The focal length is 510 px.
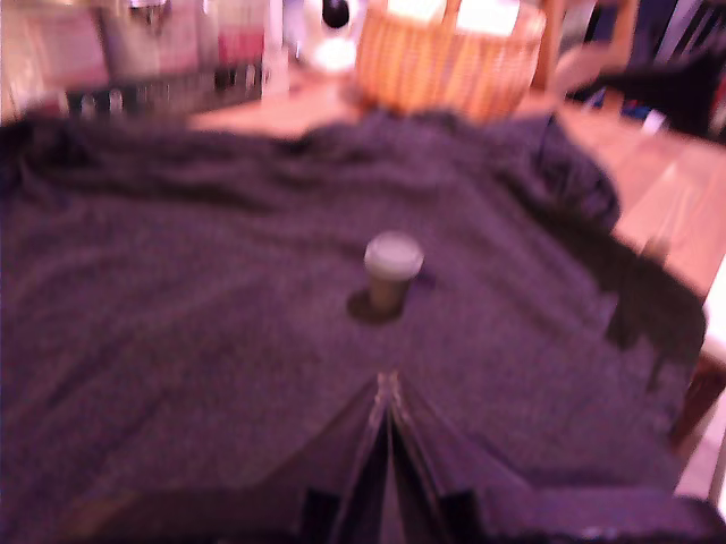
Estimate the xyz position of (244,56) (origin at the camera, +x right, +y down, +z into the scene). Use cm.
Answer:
(-13.7, -24.9, 57.8)

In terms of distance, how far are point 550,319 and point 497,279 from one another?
1.79 inches

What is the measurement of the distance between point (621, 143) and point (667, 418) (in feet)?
1.459

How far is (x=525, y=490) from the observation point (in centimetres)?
5.4

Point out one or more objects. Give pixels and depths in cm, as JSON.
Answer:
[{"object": "table", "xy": [171, 339], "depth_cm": 28.9}, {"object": "wicker basket", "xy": [453, 62], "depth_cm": 55.2}, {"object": "coffee capsule", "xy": [391, 270], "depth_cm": 30.5}]

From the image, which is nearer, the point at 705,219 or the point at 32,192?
the point at 32,192

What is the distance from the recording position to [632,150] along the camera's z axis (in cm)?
61.5

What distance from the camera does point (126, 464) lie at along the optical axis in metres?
0.227

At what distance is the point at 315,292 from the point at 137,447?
0.141m

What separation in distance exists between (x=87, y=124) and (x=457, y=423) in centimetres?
36.8

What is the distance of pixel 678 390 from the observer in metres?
0.301

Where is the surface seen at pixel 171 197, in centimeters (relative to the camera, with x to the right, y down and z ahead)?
(-15.4, -6.3, 40.8)

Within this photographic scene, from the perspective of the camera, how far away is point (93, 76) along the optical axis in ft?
1.543

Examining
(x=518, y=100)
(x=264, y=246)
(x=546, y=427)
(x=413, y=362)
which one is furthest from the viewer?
(x=518, y=100)

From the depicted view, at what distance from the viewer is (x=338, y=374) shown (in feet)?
0.930

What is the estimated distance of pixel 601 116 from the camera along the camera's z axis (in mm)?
706

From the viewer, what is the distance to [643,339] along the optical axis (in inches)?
12.98

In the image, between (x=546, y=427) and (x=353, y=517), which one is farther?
(x=546, y=427)
